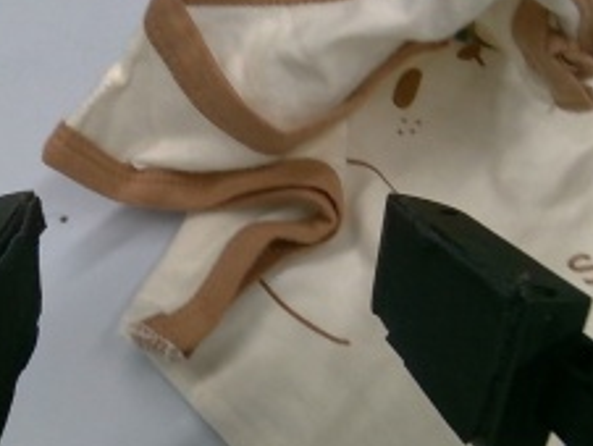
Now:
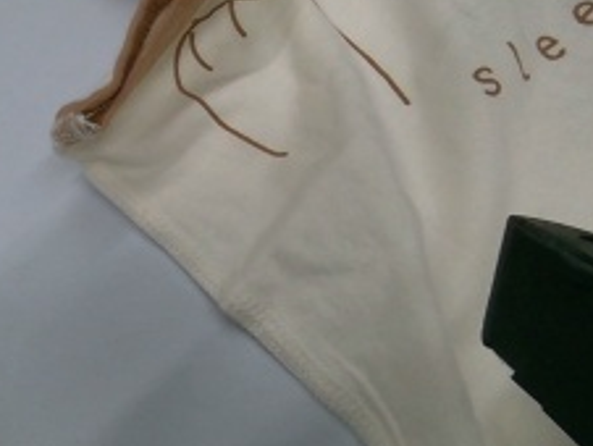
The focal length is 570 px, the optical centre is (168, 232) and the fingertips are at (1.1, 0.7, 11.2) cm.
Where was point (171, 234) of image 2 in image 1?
[228, 422]
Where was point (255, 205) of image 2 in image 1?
[315, 397]
